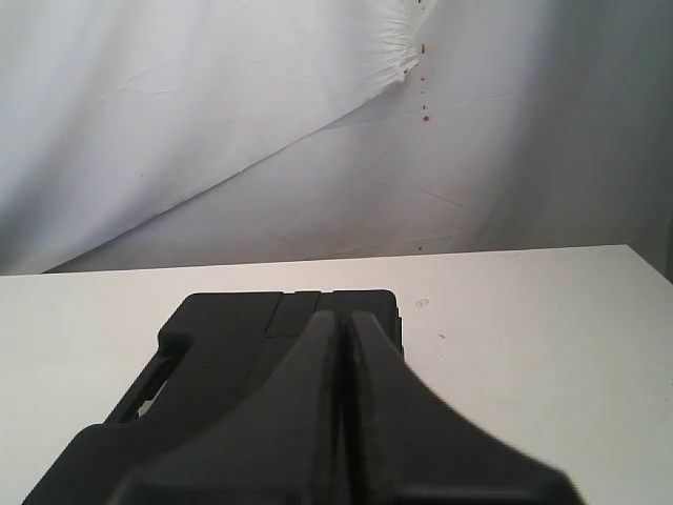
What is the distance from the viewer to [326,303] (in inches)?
19.23

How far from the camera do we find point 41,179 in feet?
2.889

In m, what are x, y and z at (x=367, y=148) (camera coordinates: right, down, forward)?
(0.052, -0.136, 0.848)

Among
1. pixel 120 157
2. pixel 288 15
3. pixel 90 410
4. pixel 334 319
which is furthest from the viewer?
pixel 120 157

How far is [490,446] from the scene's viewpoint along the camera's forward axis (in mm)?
64

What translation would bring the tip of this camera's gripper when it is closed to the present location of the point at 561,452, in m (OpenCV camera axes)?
(0.160, 0.125, 0.255)

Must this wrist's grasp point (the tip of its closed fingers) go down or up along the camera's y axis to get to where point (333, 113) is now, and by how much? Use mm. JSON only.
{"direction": "up", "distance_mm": 224}

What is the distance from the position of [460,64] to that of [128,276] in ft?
1.877

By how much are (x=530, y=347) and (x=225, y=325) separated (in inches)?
11.16

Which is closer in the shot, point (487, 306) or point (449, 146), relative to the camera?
point (487, 306)

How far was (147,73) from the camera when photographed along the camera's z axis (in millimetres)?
816

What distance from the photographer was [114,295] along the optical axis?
0.660 meters

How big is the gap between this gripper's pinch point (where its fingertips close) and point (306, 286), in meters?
0.518

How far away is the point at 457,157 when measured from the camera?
0.847m

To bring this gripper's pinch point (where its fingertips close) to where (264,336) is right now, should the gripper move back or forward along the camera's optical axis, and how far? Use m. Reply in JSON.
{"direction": "forward", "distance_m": 0.324}

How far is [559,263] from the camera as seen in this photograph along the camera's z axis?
2.086ft

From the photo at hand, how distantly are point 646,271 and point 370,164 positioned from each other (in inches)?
16.70

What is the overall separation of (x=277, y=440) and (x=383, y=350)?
0.115ft

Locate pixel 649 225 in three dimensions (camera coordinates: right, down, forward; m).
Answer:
(0.521, -0.011, 0.868)

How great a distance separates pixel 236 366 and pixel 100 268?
65.2cm

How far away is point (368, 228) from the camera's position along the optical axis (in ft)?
2.969

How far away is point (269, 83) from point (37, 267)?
546 millimetres

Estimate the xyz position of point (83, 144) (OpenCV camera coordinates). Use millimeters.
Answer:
(-413, -144, 858)

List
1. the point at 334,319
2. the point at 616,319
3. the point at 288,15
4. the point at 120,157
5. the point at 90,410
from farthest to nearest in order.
the point at 120,157, the point at 288,15, the point at 616,319, the point at 90,410, the point at 334,319

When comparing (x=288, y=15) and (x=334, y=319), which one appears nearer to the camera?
(x=334, y=319)

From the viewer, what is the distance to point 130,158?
2.836ft
